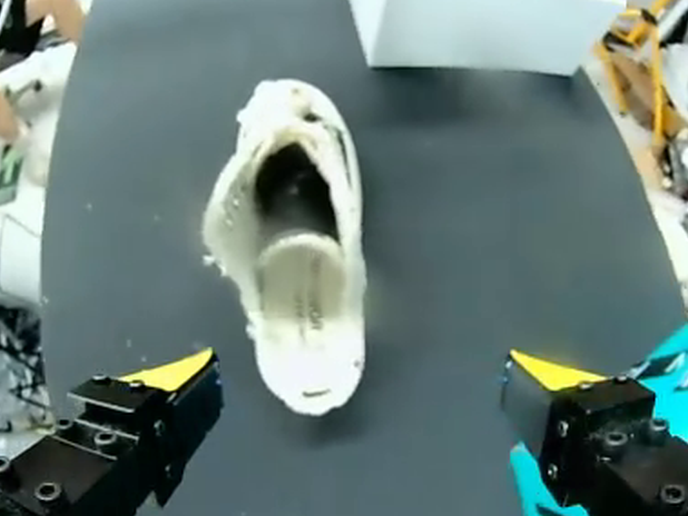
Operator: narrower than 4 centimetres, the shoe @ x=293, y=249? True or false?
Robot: false
